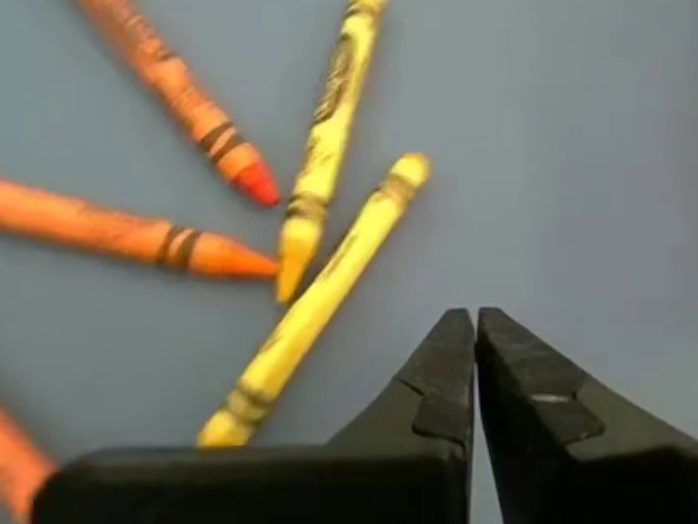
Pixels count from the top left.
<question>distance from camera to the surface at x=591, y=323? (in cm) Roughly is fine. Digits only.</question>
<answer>14</answer>
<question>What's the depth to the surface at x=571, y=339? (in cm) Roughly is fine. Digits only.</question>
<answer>14</answer>
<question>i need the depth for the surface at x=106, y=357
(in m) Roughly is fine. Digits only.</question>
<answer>0.12</answer>
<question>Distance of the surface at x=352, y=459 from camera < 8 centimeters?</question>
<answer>yes</answer>
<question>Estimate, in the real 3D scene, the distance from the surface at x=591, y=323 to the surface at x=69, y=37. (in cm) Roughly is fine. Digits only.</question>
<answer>15</answer>
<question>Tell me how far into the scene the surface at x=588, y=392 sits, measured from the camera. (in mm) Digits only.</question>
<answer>67</answer>
